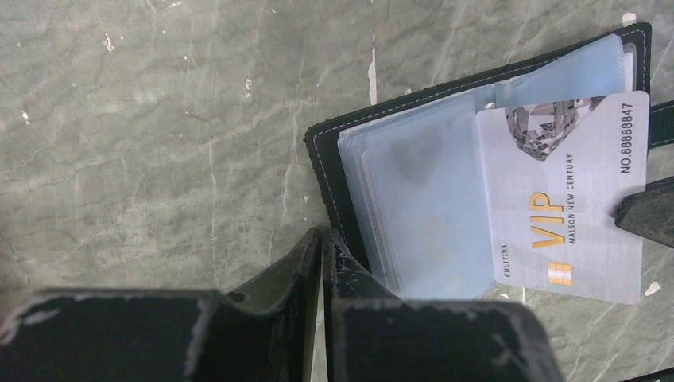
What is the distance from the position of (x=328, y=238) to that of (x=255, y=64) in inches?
2.72

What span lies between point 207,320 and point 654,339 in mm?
303

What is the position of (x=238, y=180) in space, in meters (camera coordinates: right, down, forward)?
(-0.039, -0.005, 0.138)

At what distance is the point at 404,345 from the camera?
0.031 meters

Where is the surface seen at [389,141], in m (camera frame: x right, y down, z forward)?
(0.020, -0.019, 0.129)

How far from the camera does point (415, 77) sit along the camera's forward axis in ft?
0.456

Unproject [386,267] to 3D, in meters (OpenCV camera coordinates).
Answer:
(0.021, 0.030, 0.142)

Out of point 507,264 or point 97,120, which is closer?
point 97,120

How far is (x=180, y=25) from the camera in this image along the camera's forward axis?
0.117 meters

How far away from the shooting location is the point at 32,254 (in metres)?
0.132

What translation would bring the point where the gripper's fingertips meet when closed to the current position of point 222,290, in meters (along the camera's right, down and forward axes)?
(-0.044, 0.026, 0.003)

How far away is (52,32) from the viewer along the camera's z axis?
11.1 centimetres

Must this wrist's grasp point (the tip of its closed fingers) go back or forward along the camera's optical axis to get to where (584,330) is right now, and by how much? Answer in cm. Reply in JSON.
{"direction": "forward", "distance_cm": 5.8}

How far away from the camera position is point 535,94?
13.9 cm

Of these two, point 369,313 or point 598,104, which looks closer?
point 369,313

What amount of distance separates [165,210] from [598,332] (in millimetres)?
255

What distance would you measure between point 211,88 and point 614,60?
164mm

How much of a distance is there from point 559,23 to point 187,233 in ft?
0.588

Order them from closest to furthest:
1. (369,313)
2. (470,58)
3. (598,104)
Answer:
1. (369,313)
2. (598,104)
3. (470,58)

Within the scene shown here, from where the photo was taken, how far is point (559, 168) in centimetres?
12.8

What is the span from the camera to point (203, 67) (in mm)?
123

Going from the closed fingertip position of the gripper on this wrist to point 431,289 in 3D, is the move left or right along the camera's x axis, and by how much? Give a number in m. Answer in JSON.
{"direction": "right", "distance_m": 0.048}

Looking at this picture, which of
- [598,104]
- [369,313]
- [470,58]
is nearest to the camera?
[369,313]

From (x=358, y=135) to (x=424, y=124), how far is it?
0.027m

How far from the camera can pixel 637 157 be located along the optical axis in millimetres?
115

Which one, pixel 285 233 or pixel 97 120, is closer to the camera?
pixel 97 120

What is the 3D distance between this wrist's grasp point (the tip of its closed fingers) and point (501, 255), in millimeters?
83
